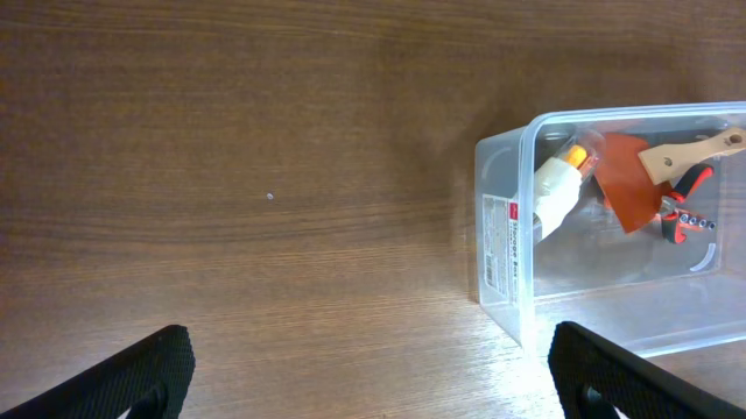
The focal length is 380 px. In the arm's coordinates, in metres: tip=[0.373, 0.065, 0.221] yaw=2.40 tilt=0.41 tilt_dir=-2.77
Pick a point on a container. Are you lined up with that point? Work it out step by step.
Container: at (654, 291)
Going straight down, the gripper lands at: (322, 225)
Error right in the image ≈ 0.355 m
Error up in the image ≈ -0.079 m
Image right, in the arm's axes = (cos(yaw), sin(yaw)) = (cos(2.40), sin(2.40)) = (-0.737, 0.675)
Image up, in the arm's axes = (-sin(yaw), cos(yaw)) = (-0.675, -0.737)
Move = error right · image right + error up · image up = 0.355 · (-0.737, 0.675) + (-0.079) · (-0.675, -0.737) = (-0.208, 0.298) m
Target = tip + move = (0.373, 0.065) + (-0.208, 0.298) = (0.165, 0.363) m
Distance to move = √((-0.208)² + 0.298²) = 0.363 m
Lined up (within 0.02 m)? 0.363 ≥ 0.02, so no
